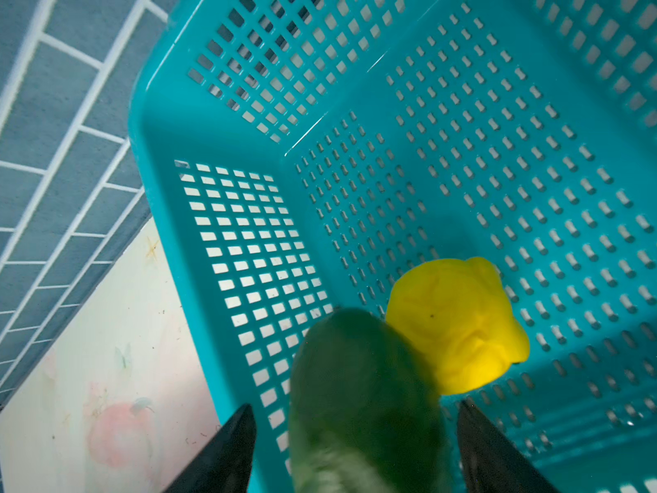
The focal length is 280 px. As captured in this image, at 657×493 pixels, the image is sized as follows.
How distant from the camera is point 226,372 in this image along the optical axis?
14.2 cm

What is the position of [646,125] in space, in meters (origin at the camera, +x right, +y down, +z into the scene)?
(0.158, -0.057, 0.127)

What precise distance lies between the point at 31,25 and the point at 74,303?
41.4 cm

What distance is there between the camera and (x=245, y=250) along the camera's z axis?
0.189 metres

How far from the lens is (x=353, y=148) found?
221 millimetres

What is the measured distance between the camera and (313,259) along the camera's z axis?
0.724 ft

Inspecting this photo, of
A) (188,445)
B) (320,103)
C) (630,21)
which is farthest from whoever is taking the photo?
(188,445)

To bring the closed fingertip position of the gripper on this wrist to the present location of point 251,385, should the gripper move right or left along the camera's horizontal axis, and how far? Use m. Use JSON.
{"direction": "left", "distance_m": 0.046}

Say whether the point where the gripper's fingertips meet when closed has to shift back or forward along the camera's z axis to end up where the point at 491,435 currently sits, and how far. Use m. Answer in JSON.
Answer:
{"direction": "back", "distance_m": 0.022}

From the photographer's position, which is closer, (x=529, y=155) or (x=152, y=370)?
(x=529, y=155)

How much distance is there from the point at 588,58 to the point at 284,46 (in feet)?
0.582

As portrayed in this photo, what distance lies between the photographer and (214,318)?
0.499 ft

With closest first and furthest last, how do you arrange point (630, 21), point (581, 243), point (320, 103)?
1. point (630, 21)
2. point (581, 243)
3. point (320, 103)

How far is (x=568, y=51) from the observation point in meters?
0.148

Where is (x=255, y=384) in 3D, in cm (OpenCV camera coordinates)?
(-3.8, 6.8, 14.7)

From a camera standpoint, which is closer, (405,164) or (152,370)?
(405,164)

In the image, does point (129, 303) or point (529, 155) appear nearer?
point (529, 155)

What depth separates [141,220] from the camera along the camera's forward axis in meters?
0.399

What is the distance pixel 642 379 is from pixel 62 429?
2.304ft

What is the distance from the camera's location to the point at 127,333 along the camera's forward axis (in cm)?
38.0

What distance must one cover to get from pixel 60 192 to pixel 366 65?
0.336 m

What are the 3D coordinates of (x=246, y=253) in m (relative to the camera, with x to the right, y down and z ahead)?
(-0.053, 0.005, 0.188)

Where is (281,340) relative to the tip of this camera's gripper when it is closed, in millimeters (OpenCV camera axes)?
(-35, 0, 79)

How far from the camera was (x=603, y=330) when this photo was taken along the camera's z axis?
0.138m

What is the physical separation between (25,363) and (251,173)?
25.65 inches

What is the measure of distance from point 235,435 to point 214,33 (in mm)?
198

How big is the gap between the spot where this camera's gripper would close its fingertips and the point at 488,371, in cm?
6.6
